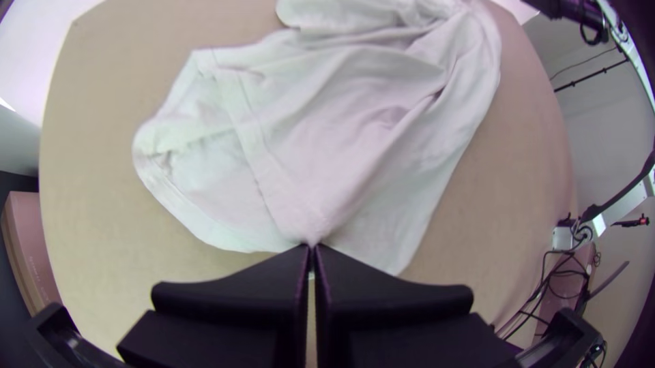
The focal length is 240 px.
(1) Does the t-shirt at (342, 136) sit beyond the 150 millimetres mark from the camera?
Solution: yes
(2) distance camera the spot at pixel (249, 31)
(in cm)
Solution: Approximately 22.5 centimetres.
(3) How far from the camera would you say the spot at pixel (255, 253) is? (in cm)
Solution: Approximately 20.4 centimetres.
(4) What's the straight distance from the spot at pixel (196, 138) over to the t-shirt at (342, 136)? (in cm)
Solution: I'd say 13.9 centimetres.
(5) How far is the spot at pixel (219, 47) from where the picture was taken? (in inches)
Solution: About 8.5 inches from the camera.
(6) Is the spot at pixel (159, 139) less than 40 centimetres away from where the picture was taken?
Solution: yes
